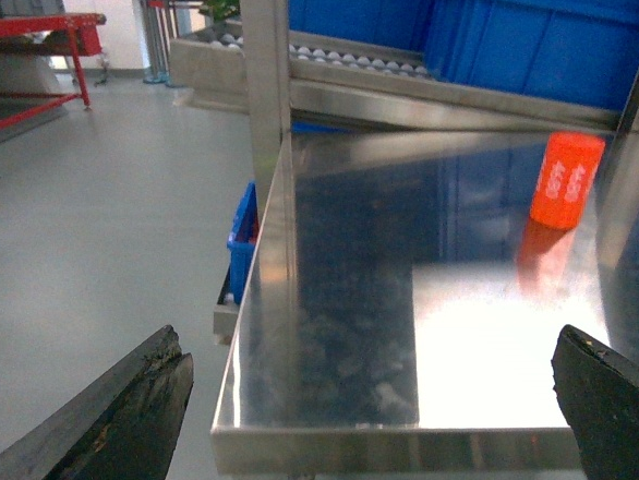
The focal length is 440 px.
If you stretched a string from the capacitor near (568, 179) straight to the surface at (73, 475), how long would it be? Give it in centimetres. ~43.4cm
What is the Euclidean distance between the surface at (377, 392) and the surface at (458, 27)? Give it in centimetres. ~71.0cm
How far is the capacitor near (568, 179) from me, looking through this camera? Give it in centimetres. ~39.6cm
